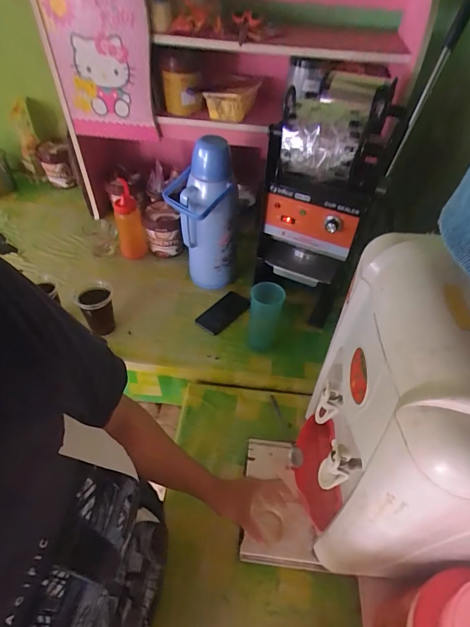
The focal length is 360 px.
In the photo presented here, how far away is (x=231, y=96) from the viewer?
948 millimetres

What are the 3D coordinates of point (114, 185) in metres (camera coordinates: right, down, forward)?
(-0.385, -0.410, 1.149)

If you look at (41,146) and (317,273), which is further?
(41,146)

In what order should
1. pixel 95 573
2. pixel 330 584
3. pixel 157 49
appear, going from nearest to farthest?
pixel 95 573 < pixel 330 584 < pixel 157 49

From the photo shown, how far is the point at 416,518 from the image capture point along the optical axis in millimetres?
330

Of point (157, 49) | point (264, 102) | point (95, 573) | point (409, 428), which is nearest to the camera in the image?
point (95, 573)

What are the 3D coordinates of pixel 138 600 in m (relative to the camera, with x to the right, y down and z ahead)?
(-0.109, 0.323, 0.405)

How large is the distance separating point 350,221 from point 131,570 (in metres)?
0.67

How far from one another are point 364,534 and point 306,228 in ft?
1.91

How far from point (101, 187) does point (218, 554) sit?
3.568ft

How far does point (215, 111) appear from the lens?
1.00m

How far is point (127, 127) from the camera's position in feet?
3.27

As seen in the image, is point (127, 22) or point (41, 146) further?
point (41, 146)

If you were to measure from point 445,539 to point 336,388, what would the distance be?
225 mm

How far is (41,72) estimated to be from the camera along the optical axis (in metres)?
1.16

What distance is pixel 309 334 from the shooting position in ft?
3.19

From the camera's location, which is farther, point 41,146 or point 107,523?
point 41,146

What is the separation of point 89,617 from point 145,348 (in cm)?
66.9

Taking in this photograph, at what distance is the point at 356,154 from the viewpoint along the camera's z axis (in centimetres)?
61.9

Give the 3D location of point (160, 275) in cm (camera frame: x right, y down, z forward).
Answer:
(-22.4, -11.4, 108.6)

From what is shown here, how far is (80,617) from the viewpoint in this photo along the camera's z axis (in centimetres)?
23.3

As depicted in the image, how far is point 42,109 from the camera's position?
4.082 feet

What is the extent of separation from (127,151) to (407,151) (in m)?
0.93
